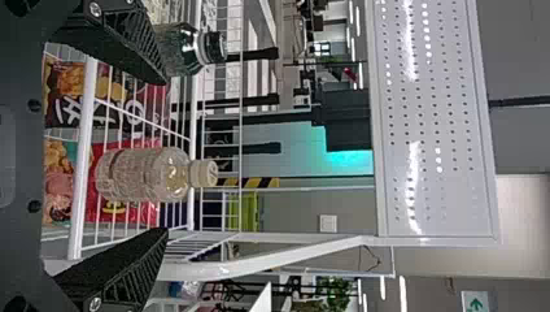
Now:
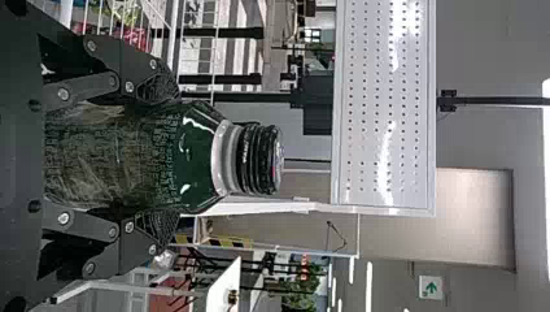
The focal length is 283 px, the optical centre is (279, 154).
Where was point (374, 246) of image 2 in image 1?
[410, 263]
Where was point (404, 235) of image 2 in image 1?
[440, 249]
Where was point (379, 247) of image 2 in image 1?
[415, 264]
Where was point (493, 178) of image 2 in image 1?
[535, 182]
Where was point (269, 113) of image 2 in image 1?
[290, 133]
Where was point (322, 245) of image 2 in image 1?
[354, 265]
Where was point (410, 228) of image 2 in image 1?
hidden
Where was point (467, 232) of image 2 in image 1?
[511, 242]
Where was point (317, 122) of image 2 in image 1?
[340, 138]
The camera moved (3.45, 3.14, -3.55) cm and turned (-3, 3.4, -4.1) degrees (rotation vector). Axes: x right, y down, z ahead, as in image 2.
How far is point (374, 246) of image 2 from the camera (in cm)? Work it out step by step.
In image 1: (410, 263)
Lens distortion: small
With the camera's turn undone = (410, 263) rotated by (3, -3.4, 4.1) degrees = (381, 252)
Shift in x = 381 - 374 = 7 px, too small to triangulate
Estimated depth ≈ 208.6 cm
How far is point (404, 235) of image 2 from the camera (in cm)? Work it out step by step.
In image 1: (440, 249)
Lens distortion: small
With the camera's turn undone = (440, 249) rotated by (3, -3.4, 4.1) degrees = (410, 240)
Shift in x = 410 - 404 = 6 px, too small to triangulate
Estimated depth ≈ 207.2 cm
